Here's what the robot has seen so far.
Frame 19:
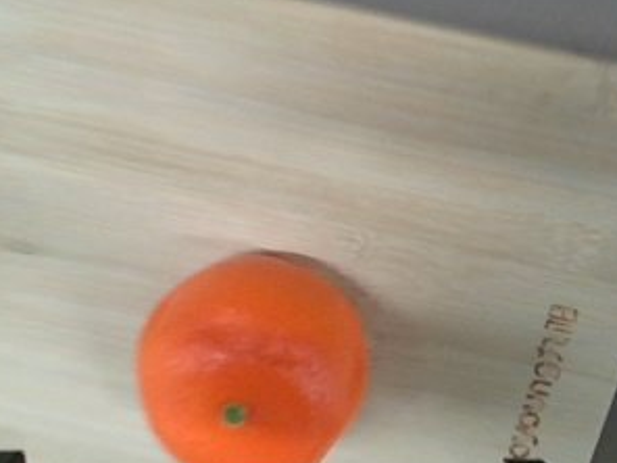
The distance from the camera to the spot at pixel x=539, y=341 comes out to 29.3 centimetres.
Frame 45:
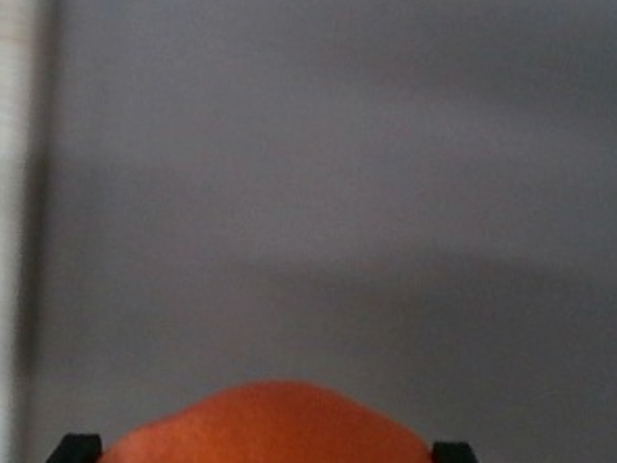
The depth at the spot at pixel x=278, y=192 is 26.1 centimetres.
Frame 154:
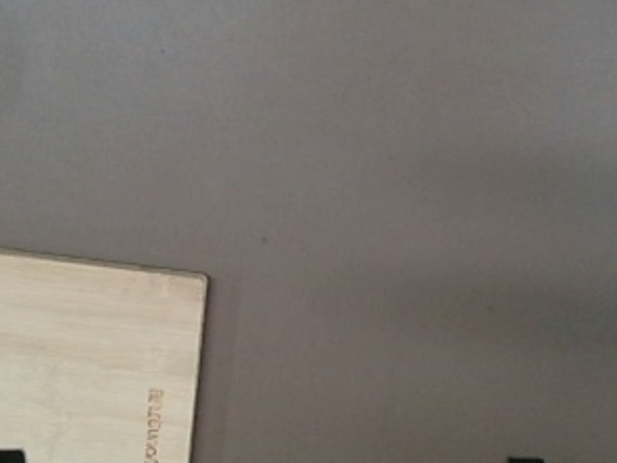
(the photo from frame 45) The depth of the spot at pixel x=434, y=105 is 24.7 centimetres.
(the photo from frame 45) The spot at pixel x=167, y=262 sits 27.2 centimetres from the camera.
